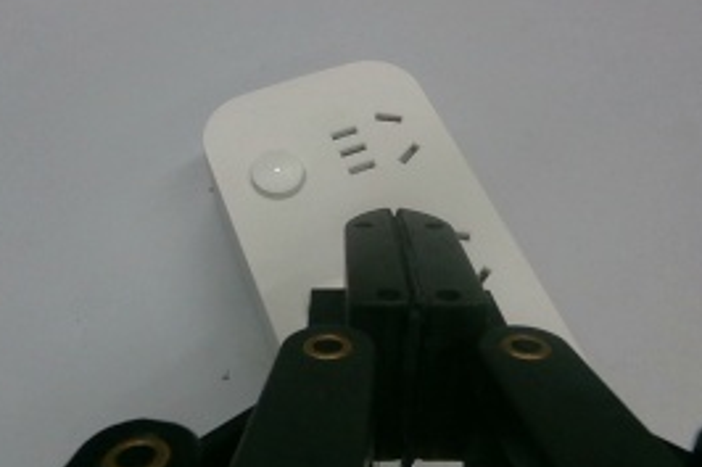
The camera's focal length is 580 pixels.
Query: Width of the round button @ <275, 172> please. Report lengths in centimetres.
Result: 1.4 centimetres.
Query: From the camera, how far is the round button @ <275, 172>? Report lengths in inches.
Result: 6.2 inches.
